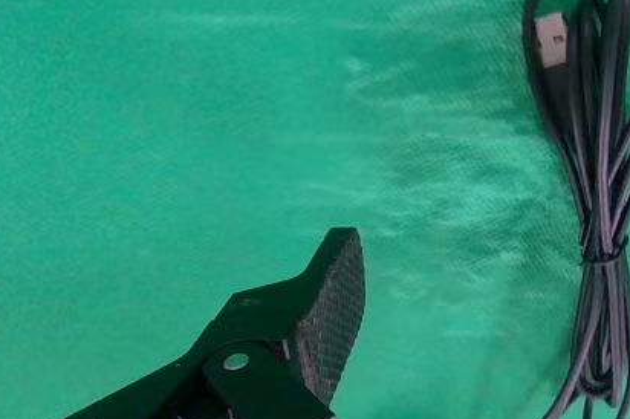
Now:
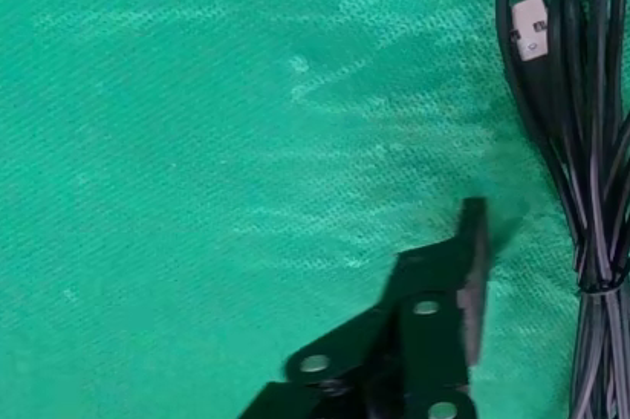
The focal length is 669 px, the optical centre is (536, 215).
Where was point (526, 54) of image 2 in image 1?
[547, 61]
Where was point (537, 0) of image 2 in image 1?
[557, 17]
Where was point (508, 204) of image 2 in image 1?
[524, 186]
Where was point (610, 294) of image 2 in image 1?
[610, 265]
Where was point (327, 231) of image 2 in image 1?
[370, 206]
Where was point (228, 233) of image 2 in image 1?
[285, 205]
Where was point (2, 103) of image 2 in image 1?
[99, 90]
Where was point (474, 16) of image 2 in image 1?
[503, 28]
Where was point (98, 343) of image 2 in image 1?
[167, 297]
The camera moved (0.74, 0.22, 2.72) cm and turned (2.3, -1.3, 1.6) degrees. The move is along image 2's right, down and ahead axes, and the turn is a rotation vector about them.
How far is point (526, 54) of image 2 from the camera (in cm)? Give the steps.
Match in image 1: (547, 61)
Lens distortion: small
Corrected for the turn = (547, 61) rotated by (-2.3, 1.3, -1.6) degrees = (558, 88)
Shift in y = 88 - 54 = 34 px
Pixels from centre = 88 - 215 = -127 px
Depth = (focal length × move down - pixels from centre × move ahead) / shift = (669 × 0.22 - (-127) × 2.72) / 34 = (147.18 - (-345.44)) / 34 = 492.62 / 34 = 14.5 cm
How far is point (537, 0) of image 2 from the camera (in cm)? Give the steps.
Match in image 1: (557, 17)
Lens distortion: small
Corrected for the turn = (557, 17) rotated by (-2.3, 1.3, -1.6) degrees = (567, 45)
Shift in y = 45 - 0 = 45 px
Pixels from centre = 45 - 215 = -170 px
Depth = (focal length × move down - pixels from centre × move ahead) / shift = (669 × 0.22 - (-170) × 2.72) / 45 = (147.18 - (-462.4)) / 45 = 609.58 / 45 = 13.5 cm
